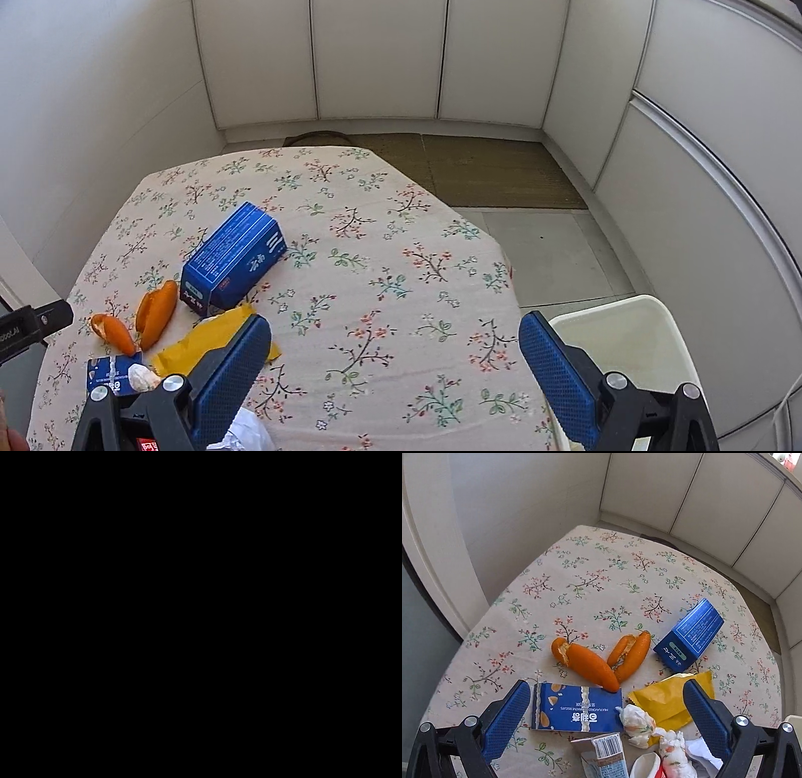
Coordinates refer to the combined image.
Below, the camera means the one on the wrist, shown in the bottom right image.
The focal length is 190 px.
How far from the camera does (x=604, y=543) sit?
1.310ft

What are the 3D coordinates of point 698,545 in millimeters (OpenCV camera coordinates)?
(506, -379, 860)

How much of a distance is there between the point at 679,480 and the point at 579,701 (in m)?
0.926

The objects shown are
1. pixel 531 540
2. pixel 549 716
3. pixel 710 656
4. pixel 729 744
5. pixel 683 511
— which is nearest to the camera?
pixel 729 744

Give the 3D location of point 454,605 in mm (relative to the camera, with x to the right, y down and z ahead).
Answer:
(-207, -18, 206)

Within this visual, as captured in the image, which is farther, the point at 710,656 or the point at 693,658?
the point at 710,656

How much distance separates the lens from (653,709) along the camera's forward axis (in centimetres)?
20.5

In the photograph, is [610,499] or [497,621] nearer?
[497,621]

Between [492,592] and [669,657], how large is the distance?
44.7 centimetres

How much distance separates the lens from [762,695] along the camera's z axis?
0.243m

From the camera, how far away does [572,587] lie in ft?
1.023

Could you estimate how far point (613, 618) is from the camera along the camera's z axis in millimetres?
288

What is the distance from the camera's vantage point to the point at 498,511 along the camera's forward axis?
33.2 cm

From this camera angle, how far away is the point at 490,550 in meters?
0.371

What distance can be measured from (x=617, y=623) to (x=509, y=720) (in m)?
0.225

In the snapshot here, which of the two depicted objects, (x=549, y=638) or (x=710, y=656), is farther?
(x=710, y=656)

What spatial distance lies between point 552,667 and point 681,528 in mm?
918

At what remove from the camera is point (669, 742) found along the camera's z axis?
0.538 feet

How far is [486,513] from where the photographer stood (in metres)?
0.303

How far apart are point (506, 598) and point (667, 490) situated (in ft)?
2.771

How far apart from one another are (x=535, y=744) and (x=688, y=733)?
200 mm

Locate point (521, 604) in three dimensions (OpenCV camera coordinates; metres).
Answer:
(-0.127, -0.018, 0.277)

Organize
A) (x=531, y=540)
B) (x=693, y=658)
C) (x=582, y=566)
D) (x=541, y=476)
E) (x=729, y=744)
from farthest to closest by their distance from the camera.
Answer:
(x=531, y=540) → (x=541, y=476) → (x=582, y=566) → (x=693, y=658) → (x=729, y=744)
